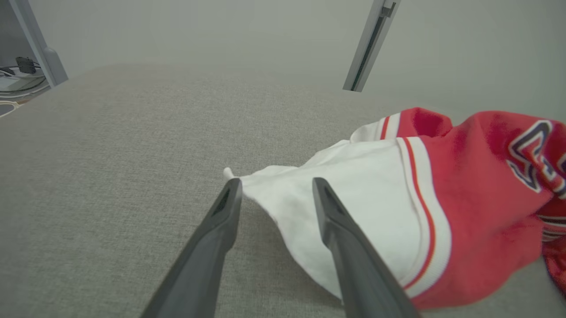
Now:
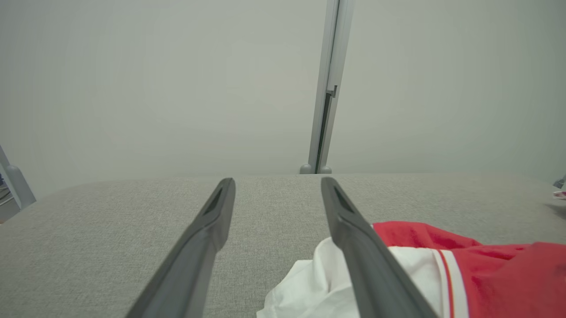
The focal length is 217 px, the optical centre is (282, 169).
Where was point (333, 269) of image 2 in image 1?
[386, 134]
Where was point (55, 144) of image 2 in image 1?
[92, 29]
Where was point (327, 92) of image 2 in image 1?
[383, 7]
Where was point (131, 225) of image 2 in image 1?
[189, 94]
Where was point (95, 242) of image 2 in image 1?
[159, 100]
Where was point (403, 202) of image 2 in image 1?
hidden
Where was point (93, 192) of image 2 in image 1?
[145, 67]
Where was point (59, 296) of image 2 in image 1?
[137, 130]
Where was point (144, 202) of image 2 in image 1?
[197, 80]
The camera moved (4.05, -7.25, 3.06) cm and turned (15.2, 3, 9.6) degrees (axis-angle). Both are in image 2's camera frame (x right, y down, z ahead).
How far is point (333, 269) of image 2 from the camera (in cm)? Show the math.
Match in image 1: (386, 134)
Lens distortion: small
With the camera's turn undone = (386, 134) rotated by (-15.2, -3, -9.6) degrees = (369, 177)
Parallax in y = 177 - 269 = -92 px
Pixels from centre = 177 - 169 = 8 px
Depth = (focal length * move down - pixels from centre * move ahead) / parallax = (217 * (-7.25) - 8 * 3.06) / (-92) = (-1573.25 - 24.48) / (-92) = -1597.73 / (-92) = 17.4 cm
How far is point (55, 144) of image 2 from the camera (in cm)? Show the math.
Match in image 1: (92, 29)
Lens distortion: too large to triangulate
Estimated depth: about 64.3 cm
